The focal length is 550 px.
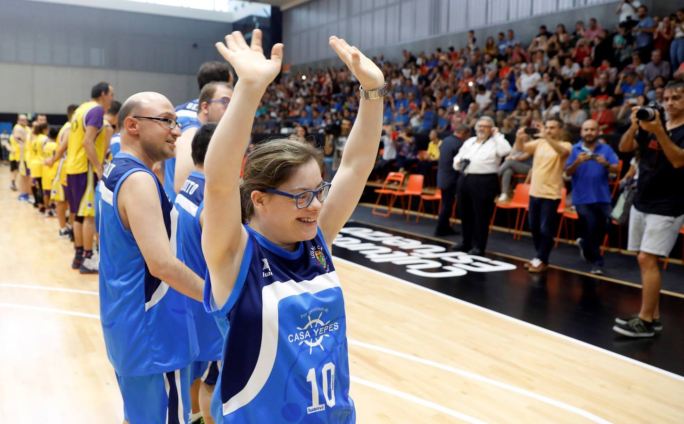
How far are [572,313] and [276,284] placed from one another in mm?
4071

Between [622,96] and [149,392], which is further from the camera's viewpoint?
[622,96]

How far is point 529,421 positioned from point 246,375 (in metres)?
2.14

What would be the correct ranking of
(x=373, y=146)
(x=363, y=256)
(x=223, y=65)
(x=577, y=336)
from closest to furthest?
(x=373, y=146) < (x=223, y=65) < (x=577, y=336) < (x=363, y=256)

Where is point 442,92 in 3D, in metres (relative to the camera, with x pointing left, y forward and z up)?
(-2.38, 13.05, 2.83)

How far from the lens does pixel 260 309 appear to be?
128 cm

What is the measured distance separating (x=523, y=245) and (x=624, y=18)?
19.1 ft

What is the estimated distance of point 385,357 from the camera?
12.2ft

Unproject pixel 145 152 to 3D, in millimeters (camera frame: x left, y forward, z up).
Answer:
(713, 2006, 215)

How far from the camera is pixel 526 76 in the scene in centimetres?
1098

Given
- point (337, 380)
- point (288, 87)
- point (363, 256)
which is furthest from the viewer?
point (288, 87)

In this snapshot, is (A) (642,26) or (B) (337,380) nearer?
(B) (337,380)

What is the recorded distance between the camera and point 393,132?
1149 centimetres

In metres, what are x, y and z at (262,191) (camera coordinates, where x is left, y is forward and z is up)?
(0.19, 1.34, 0.05)

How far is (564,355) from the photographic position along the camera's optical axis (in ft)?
12.5

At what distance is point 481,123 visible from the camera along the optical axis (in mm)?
7027

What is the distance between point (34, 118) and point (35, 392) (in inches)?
906

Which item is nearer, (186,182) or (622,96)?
(186,182)

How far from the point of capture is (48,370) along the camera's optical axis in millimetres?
3496

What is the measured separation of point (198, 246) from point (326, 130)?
10386mm

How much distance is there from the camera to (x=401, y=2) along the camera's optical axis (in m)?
17.5

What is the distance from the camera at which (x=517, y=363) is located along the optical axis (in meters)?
3.65

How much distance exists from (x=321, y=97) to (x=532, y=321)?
14900mm
